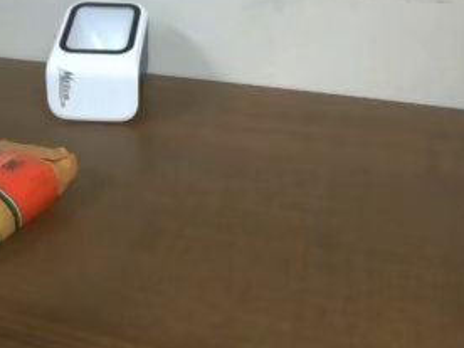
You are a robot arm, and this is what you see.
Would the white barcode scanner be left of centre in a horizontally flipped copy of this image? -> no
After a pan to centre the white barcode scanner that goes twice as far as needed, on which side of centre does the white barcode scanner end up, left or right? -> right
